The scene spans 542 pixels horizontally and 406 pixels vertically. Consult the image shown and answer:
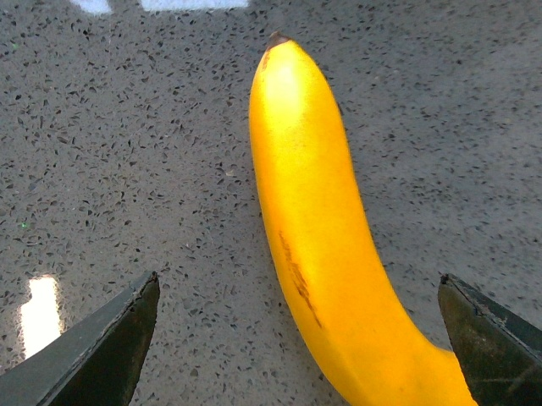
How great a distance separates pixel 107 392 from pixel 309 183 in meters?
0.081

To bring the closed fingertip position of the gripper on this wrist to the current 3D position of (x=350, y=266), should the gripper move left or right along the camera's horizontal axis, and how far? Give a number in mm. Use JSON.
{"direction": "right", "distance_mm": 19}

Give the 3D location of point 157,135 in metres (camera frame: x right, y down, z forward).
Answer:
(-0.048, -0.030, 0.144)

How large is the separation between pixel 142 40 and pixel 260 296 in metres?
0.122

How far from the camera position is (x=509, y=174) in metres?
0.168

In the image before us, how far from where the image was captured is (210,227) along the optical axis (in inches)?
5.71

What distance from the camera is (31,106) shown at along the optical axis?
0.136 m

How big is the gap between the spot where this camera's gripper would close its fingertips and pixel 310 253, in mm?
16

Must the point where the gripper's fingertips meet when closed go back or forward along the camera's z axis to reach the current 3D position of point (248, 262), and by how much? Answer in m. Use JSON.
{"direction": "forward", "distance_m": 0.047}

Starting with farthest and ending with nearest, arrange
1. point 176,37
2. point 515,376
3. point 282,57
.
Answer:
point 176,37
point 282,57
point 515,376

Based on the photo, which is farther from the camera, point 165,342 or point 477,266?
point 477,266

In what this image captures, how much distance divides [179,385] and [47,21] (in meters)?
0.161

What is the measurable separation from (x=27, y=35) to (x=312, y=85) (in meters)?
0.119

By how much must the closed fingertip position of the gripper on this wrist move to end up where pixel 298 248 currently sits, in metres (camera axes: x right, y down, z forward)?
(0.001, -0.008, 0.014)

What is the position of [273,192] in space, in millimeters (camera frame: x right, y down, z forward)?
(1, -5, 117)

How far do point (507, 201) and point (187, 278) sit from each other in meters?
0.160

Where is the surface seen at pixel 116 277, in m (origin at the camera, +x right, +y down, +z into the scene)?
(-0.064, 0.029, 0.139)

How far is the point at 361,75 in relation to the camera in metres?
0.158

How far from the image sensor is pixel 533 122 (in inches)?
6.75

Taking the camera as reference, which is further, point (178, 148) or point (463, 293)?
point (178, 148)

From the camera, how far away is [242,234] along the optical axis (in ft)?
0.482

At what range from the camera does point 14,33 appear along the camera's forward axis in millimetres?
136

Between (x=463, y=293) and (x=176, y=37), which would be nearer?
(x=463, y=293)

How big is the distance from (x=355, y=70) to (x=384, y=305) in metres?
0.107

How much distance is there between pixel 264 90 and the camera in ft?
0.400

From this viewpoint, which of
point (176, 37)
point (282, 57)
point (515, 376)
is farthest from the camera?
point (176, 37)

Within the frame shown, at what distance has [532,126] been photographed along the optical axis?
17.1 cm
